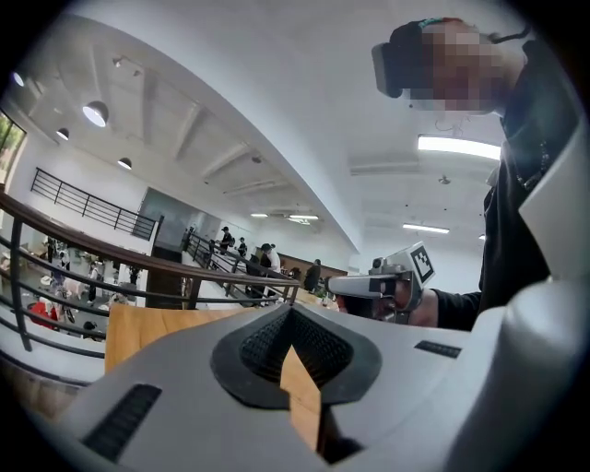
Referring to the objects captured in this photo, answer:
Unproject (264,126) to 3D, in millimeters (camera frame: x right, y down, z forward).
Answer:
(-248, -958, 1008)

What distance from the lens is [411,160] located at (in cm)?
191.5

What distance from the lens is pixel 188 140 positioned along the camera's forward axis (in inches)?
122.21

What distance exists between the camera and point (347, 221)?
2.968 m

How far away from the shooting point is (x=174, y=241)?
15.656 ft

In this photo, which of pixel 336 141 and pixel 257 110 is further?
pixel 336 141

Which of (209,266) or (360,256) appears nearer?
(209,266)

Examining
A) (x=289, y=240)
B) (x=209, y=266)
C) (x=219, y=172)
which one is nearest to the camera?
(x=209, y=266)

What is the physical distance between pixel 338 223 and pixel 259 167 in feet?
8.935

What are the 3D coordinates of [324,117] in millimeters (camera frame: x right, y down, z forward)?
(493, -1902, 1782)

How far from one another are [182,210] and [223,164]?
2828mm

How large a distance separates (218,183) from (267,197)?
2214 mm

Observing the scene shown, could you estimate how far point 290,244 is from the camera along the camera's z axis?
605.6 centimetres

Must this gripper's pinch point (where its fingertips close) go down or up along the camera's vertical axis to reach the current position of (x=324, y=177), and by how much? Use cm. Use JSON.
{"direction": "up", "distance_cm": 96.0}

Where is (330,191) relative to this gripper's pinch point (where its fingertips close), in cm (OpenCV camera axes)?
(60.2, -80.4, 205.0)

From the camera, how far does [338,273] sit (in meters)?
4.797

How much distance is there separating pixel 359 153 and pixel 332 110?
0.980 metres

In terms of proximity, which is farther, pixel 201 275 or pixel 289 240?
pixel 289 240

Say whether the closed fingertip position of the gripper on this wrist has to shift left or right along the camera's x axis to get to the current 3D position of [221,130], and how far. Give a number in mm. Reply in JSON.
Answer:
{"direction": "left", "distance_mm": 1728}

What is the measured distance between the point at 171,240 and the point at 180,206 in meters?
1.441

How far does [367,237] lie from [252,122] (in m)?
4.759

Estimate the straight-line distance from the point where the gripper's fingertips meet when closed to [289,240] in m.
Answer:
6.048

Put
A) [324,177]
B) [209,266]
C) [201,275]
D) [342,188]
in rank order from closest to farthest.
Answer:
[201,275]
[324,177]
[342,188]
[209,266]

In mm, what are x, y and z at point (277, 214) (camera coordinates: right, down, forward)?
(-619, -963, 5717)

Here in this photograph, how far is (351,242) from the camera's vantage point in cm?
355.9

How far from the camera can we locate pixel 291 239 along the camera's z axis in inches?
240.25

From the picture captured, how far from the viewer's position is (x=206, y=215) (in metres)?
5.669
